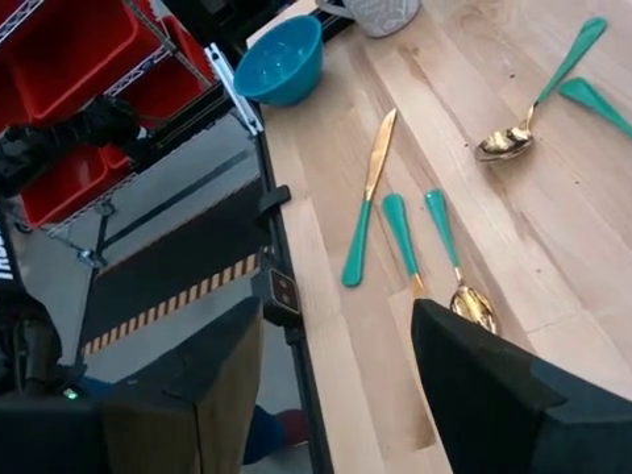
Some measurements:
<question>between the spot at pixel (539, 335) and the spot at pixel (102, 345) which is further from camera</question>
<answer>the spot at pixel (102, 345)</answer>
<question>Between the spot at pixel (240, 111) and the spot at pixel (96, 357), which is further from where the shot was taken?</question>
<answer>the spot at pixel (96, 357)</answer>
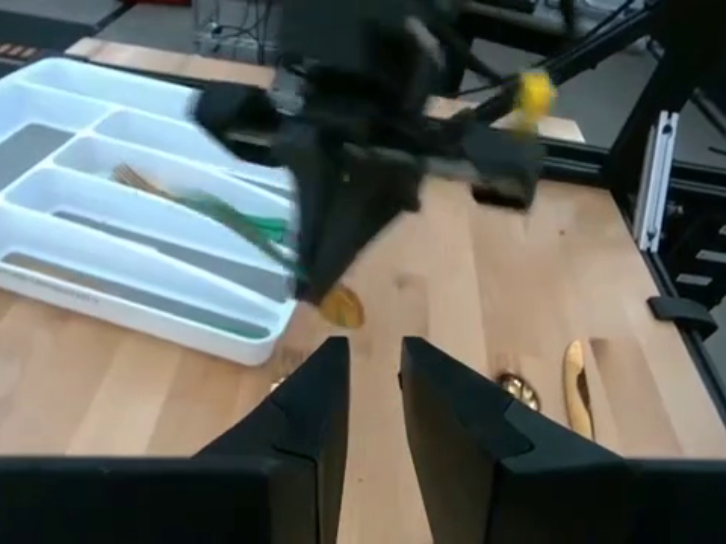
<question>between the spot at pixel (158, 390) and the spot at pixel (357, 65) which is further from camera</question>
<answer>the spot at pixel (158, 390)</answer>
<question>Between the spot at pixel (443, 147) and the spot at pixel (406, 511), which is further from where the shot was taken?</question>
<answer>the spot at pixel (406, 511)</answer>
